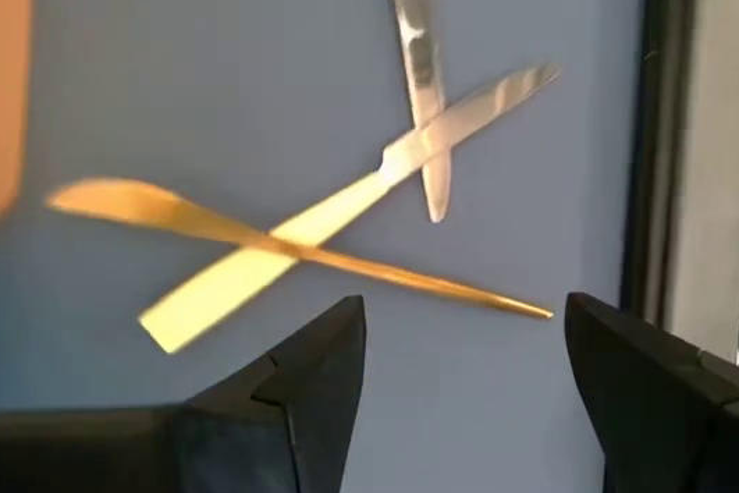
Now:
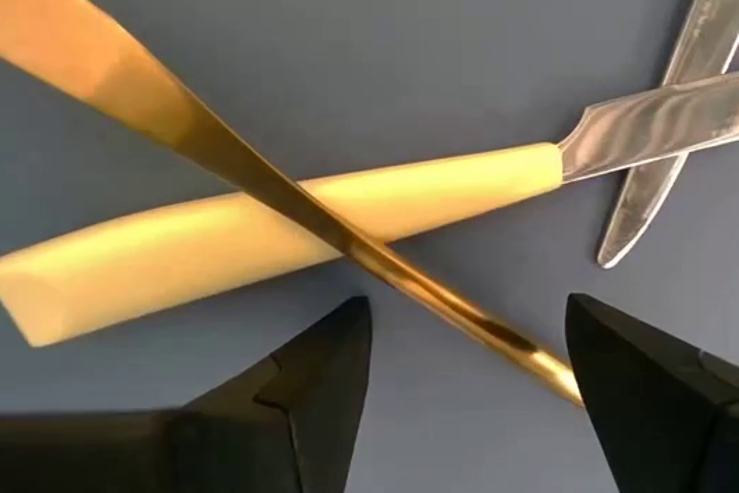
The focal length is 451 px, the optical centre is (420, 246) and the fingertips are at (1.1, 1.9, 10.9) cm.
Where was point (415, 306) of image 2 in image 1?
[354, 276]
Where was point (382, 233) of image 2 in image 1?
[314, 242]
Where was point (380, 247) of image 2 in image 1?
[317, 250]
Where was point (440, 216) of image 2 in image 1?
[338, 223]
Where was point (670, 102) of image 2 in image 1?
[426, 130]
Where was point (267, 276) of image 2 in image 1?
[266, 284]
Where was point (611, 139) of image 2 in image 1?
[405, 160]
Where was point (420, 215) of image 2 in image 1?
[329, 225]
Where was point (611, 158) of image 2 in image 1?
[409, 168]
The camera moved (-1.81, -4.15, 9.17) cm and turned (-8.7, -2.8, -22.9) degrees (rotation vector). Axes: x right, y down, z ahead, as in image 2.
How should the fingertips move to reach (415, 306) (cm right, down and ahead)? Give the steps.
Match in image 1: (354, 276)
Lens distortion: small
Without the rotation = (354, 276) rotated by (8.7, 2.8, 22.9) degrees = (383, 185)
Shift in y = 185 - 306 = -121 px
Pixels from centre = 185 - 246 = -61 px
Depth = (focal length * move down - pixels from centre * move ahead) / shift = (451 * (-4.15) - (-61) * 9.17) / (-121) = (-1871.65 - (-559.37)) / (-121) = -1312.28 / (-121) = 10.8 cm
Right of the camera = (x - centre x) * depth / focal length = (415 - 420) * 10.8 / 451 = -0.1 cm
Down from the camera = (y - centre y) * depth / focal length = (306 - 246) * 10.8 / 451 = 1.4 cm
From the fingertips = (right, down, depth) - fingertips = (-0.1, 1.4, 10.8) - (1.1, 1.9, 10.9) = (-1.2, -0.5, -0.1) cm
Between the fingers? yes
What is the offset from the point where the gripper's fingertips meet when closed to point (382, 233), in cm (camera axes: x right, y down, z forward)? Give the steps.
Match in image 1: (314, 242)
Lens distortion: small
Without the rotation = (314, 242) rotated by (8.7, 2.8, 22.9) degrees = (358, 138)
Shift in y = 138 - 233 = -95 px
Pixels from centre = 138 - 246 = -108 px
Depth = (focal length * move down - pixels from centre * move ahead) / shift = (451 * (-4.15) - (-108) * 9.17) / (-95) = (-1871.65 - (-990.36)) / (-95) = -881.29 / (-95) = 9.3 cm
Right of the camera = (x - centre x) * depth / focal length = (382 - 420) * 9.3 / 451 = -0.8 cm
Down from the camera = (y - centre y) * depth / focal length = (233 - 246) * 9.3 / 451 = -0.3 cm
From the fingertips = (right, down, depth) - fingertips = (-0.8, -0.3, 9.3) - (1.1, 1.9, 10.9) = (-1.9, -2.2, -1.6) cm
Between the fingers? no
